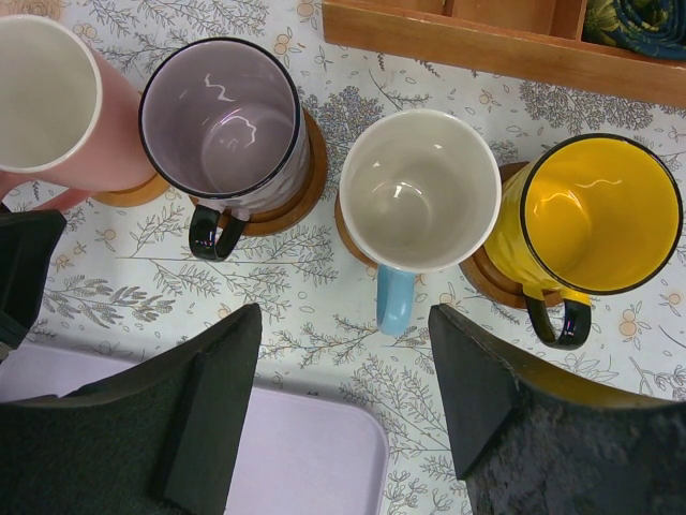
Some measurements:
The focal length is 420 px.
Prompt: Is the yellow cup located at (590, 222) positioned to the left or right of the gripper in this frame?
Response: That's right.

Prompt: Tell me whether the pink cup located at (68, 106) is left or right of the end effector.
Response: I'm going with left.

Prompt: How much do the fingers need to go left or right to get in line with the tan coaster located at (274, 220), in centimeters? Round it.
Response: Around 5 centimeters to the left.

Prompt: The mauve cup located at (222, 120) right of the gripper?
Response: no

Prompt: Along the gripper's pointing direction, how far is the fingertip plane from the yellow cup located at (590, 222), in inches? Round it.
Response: About 5 inches, forward only.

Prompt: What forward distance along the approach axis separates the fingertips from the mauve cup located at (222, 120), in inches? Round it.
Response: About 7 inches along the axis.

